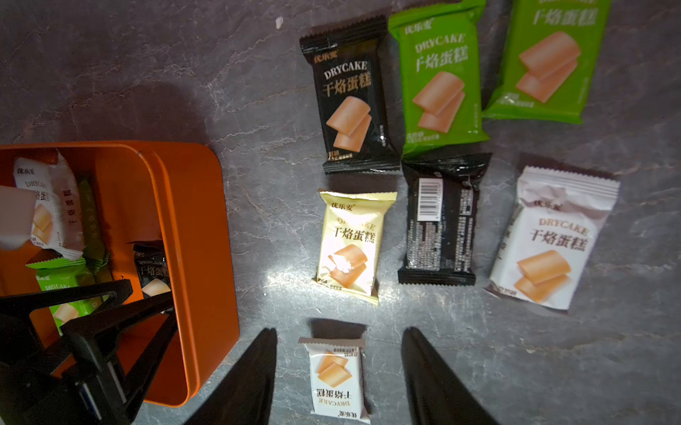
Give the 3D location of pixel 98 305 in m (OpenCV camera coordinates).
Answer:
(-0.227, 0.087, 0.228)

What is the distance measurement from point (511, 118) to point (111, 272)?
0.369 metres

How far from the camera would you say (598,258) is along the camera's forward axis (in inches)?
6.23

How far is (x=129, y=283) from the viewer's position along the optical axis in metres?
0.223

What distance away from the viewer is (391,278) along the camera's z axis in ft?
0.622

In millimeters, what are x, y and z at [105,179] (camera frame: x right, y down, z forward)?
(-215, -25, 222)

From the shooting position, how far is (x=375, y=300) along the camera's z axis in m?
0.186

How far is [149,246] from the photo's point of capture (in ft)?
0.673

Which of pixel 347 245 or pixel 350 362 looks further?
pixel 350 362

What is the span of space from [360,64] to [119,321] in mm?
202

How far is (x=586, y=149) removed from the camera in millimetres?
148

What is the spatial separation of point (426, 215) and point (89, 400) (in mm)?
214

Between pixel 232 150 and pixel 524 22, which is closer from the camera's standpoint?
pixel 524 22

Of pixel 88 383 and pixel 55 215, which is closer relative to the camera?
pixel 88 383

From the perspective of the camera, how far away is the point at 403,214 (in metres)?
0.178

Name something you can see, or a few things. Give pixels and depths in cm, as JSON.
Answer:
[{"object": "table", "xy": [128, 73], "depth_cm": 19.8}, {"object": "small white packet", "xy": [337, 383], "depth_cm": 20.2}, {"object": "pale yellow packet", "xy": [350, 243], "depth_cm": 17.4}]

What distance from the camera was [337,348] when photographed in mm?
196

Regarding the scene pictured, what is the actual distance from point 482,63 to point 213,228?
218mm
